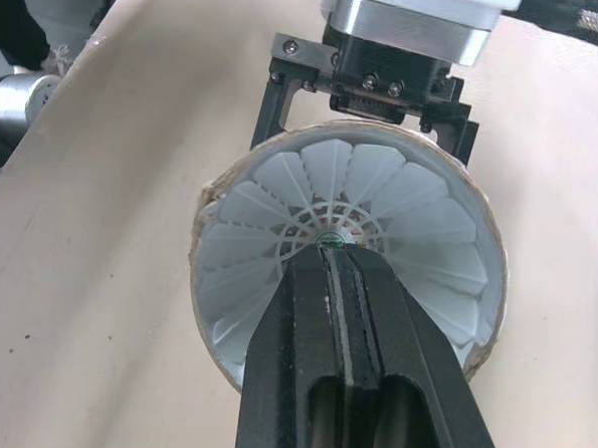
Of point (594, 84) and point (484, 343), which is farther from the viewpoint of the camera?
point (594, 84)

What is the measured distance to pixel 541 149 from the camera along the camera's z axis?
0.290m

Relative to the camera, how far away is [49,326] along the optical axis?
0.182 m

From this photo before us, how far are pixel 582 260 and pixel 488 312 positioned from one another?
213 mm

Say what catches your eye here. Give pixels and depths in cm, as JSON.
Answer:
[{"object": "white shuttlecock", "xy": [279, 206], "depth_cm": 10.6}]

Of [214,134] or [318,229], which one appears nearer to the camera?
[318,229]

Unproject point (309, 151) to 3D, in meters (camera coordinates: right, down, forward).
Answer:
(0.003, -0.019, 0.100)

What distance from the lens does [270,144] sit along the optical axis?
9.6 cm

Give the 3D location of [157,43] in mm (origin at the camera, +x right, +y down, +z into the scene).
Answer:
(-94, -120, 257)

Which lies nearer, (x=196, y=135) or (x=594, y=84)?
(x=196, y=135)

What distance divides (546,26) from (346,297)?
0.328 feet

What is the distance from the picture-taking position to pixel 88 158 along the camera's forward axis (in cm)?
21.7

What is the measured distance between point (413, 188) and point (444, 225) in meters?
0.013

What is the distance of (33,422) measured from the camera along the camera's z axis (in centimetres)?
16.7

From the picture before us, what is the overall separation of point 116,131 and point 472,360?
0.217m

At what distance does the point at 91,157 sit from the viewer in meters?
0.217

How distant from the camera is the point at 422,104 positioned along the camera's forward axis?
137 millimetres

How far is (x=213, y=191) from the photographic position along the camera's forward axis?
0.097 meters
